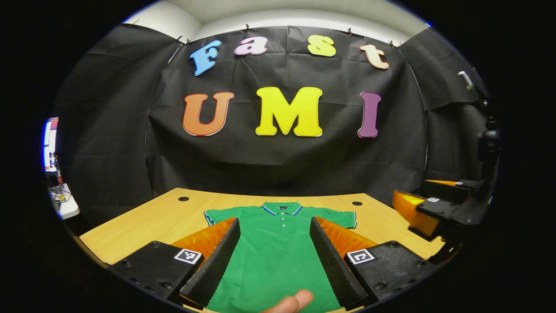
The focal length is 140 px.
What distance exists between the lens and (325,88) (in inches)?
24.65

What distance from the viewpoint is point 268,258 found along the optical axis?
0.233m

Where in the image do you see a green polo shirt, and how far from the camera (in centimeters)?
(278, 252), 25.7 centimeters

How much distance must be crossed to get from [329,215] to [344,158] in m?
0.366

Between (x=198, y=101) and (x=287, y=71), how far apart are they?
53.9 cm

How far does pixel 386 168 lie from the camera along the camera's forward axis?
653 millimetres

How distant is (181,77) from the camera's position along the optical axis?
2.013ft

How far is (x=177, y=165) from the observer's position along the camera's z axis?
26.11 inches

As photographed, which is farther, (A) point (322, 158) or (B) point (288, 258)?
(A) point (322, 158)

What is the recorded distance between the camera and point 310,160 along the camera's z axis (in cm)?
67.3

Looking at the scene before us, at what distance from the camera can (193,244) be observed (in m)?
0.076

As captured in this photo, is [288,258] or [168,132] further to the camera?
[168,132]

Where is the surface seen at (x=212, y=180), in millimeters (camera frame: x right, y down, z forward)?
(-346, 132, 681)

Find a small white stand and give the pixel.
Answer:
(63,204)

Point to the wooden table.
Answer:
(143, 221)

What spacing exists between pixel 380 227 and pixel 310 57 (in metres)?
0.996

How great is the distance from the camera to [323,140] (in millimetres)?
651

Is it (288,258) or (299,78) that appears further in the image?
(299,78)

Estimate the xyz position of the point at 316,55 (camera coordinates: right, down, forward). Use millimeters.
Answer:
(237, -697, 595)

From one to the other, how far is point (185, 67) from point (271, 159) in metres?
0.953
